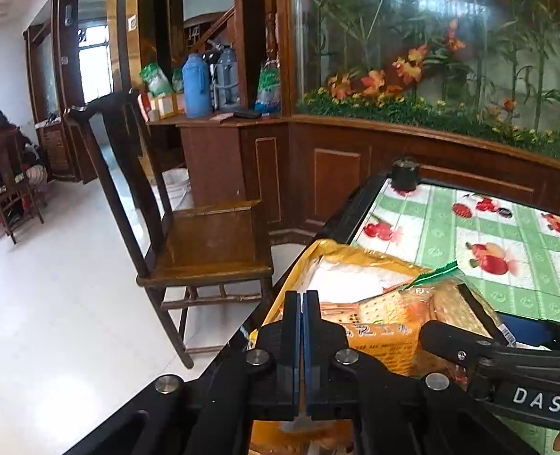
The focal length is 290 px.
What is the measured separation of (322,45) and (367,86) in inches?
11.77

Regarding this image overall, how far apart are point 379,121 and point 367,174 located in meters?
0.255

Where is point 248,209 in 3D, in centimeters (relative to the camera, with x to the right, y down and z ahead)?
(-11.6, -6.8, 108.2)

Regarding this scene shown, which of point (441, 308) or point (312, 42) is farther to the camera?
point (312, 42)

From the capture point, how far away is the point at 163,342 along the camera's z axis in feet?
3.742

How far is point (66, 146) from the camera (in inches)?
108.41

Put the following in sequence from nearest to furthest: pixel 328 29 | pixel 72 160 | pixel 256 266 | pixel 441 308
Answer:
pixel 441 308 → pixel 256 266 → pixel 328 29 → pixel 72 160

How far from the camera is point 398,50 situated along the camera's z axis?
3.301ft

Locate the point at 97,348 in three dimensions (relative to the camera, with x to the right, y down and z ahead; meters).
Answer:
(-0.863, 0.563, 1.086)

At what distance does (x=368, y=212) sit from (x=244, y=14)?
128.2cm

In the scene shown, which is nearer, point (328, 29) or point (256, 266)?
point (256, 266)

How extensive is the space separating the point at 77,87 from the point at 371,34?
319.9 cm

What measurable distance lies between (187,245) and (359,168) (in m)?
0.846

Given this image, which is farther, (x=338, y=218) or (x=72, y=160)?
(x=72, y=160)

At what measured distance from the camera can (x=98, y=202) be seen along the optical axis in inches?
94.99

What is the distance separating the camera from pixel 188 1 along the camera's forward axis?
3751 mm

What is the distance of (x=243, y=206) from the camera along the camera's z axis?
1104 mm

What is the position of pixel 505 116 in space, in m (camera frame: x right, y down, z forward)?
(0.975, -0.488, 0.919)

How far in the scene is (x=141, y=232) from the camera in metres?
1.930

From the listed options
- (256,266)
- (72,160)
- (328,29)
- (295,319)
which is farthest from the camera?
(72,160)

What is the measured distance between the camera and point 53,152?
294.0 centimetres

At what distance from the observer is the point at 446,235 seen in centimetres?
42.9

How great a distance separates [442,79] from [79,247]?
8.088 ft
